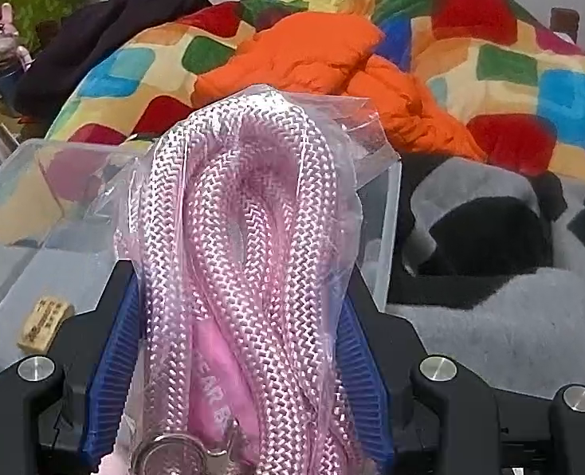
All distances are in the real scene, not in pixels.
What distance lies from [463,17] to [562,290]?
2.038ft

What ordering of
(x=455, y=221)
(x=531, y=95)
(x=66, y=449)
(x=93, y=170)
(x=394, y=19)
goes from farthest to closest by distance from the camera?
(x=394, y=19) → (x=531, y=95) → (x=455, y=221) → (x=93, y=170) → (x=66, y=449)

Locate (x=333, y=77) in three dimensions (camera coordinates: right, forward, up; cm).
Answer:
(4.2, 46.4, 15.4)

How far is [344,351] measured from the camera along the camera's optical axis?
10.4 cm

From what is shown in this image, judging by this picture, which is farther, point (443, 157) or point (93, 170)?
point (443, 157)

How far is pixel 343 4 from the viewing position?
0.946m

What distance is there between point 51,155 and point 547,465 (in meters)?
0.334

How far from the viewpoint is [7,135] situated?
3.078 ft

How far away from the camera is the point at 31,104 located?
90.4cm

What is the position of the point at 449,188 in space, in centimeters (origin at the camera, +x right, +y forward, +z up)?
(14.3, 43.1, 4.0)

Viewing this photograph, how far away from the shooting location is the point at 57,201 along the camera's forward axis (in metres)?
0.343

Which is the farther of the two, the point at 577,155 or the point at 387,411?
the point at 577,155

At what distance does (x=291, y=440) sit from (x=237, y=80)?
40.8 centimetres

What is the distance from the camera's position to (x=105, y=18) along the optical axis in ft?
2.732

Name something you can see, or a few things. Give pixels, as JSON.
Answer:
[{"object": "bagged pink rope", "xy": [249, 262]}, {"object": "clear box", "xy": [17, 198]}, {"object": "small wooden block", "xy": [43, 323]}]

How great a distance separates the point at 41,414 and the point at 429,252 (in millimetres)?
362

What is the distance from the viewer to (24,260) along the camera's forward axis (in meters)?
0.322

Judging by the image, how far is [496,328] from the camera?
0.249 meters
